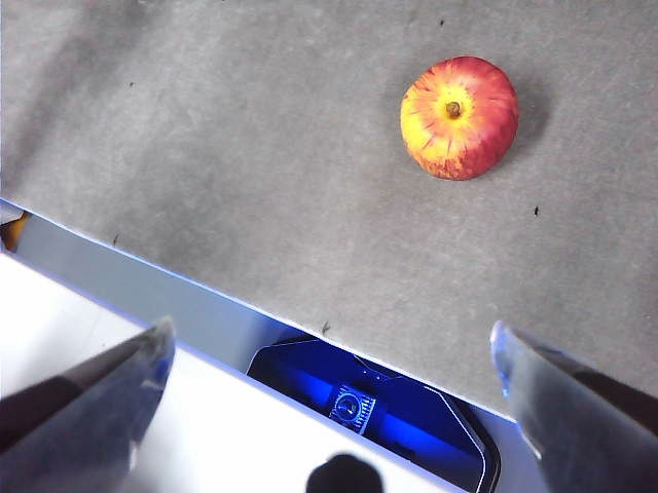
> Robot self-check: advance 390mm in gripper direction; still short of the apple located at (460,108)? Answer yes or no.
No
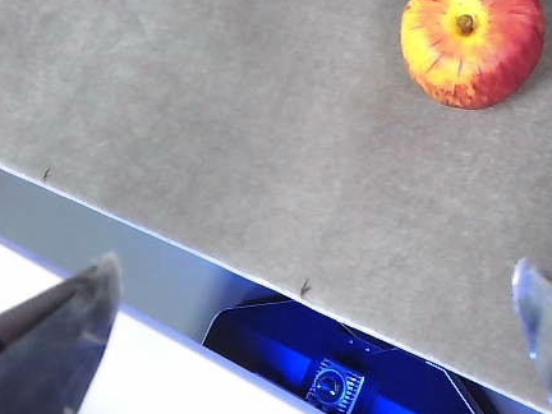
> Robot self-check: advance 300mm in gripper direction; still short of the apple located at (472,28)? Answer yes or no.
No
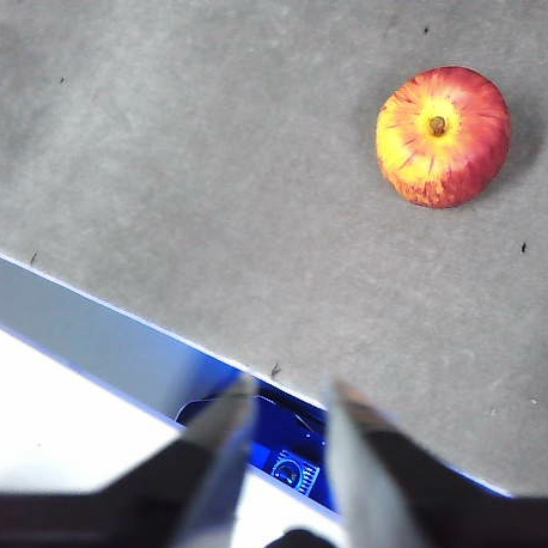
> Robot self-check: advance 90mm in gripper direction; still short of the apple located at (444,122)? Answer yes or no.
Yes
